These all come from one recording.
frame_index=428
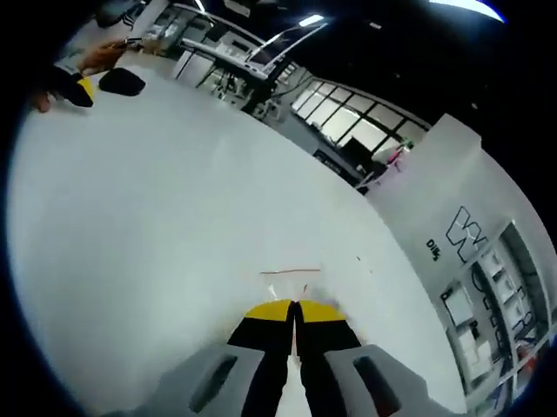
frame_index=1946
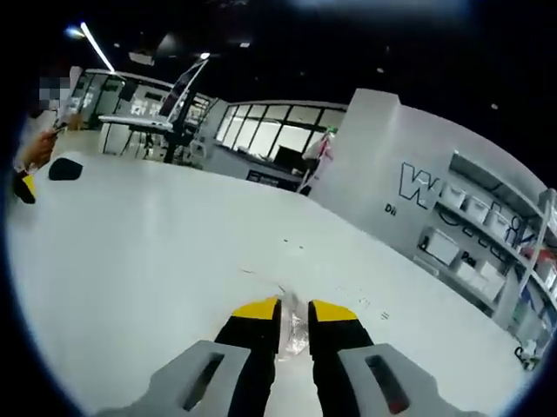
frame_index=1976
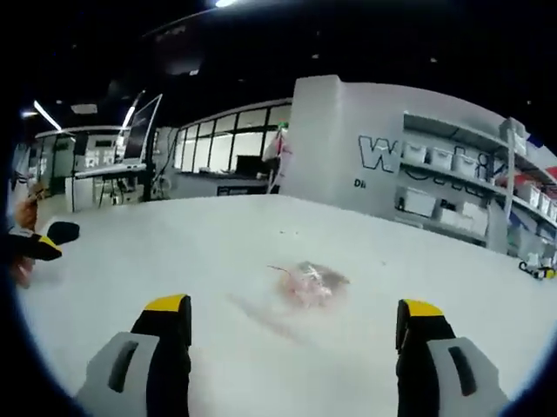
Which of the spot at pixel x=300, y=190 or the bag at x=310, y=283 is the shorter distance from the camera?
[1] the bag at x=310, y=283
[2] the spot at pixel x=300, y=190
[1] the bag at x=310, y=283
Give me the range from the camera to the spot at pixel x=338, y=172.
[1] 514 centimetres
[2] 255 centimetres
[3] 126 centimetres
[2] 255 centimetres
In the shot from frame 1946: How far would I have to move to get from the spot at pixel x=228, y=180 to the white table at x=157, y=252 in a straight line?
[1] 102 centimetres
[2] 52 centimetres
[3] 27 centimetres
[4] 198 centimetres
[2] 52 centimetres
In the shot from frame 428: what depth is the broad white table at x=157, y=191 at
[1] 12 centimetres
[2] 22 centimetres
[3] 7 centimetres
[1] 12 centimetres
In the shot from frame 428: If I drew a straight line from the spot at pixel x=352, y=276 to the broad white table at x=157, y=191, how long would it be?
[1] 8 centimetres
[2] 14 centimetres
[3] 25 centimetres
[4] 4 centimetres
[3] 25 centimetres
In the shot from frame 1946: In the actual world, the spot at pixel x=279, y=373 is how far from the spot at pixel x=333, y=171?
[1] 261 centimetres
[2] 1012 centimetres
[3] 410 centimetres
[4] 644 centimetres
[1] 261 centimetres
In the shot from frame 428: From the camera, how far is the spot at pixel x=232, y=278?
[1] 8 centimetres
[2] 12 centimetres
[2] 12 centimetres
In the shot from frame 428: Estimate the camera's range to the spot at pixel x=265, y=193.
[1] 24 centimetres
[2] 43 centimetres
[1] 24 centimetres
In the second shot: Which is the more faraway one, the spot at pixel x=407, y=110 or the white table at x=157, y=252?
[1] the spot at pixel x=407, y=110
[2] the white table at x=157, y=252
[1] the spot at pixel x=407, y=110
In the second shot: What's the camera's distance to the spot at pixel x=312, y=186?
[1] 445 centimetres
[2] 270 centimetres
[2] 270 centimetres
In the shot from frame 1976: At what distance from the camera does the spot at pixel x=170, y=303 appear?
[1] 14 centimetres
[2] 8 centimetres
[2] 8 centimetres
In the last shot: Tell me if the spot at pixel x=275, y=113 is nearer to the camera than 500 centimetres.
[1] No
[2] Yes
[2] Yes
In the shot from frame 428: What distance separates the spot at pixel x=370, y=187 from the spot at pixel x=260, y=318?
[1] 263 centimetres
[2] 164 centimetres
[1] 263 centimetres
